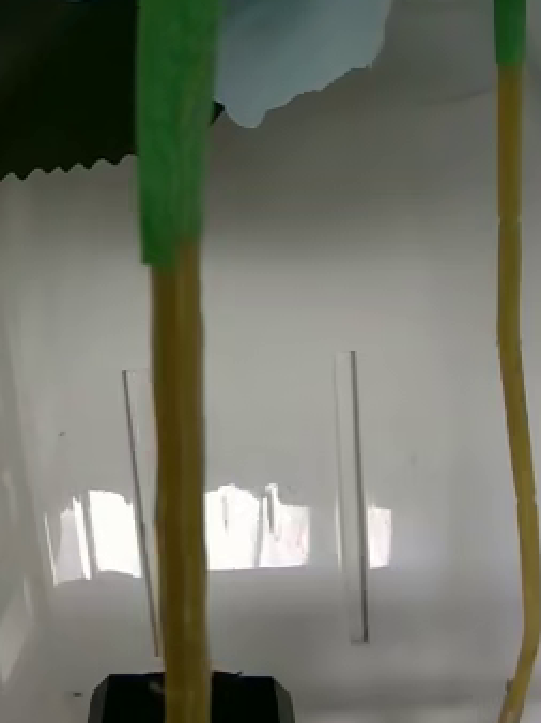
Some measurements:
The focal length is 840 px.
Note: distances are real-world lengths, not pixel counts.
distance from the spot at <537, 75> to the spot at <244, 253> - 71 mm.
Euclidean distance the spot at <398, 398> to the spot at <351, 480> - 22 mm.
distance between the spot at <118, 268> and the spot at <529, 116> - 94 mm.
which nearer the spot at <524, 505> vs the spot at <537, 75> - The spot at <537, 75>.
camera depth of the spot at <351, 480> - 200 mm.
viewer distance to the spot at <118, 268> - 184 mm.
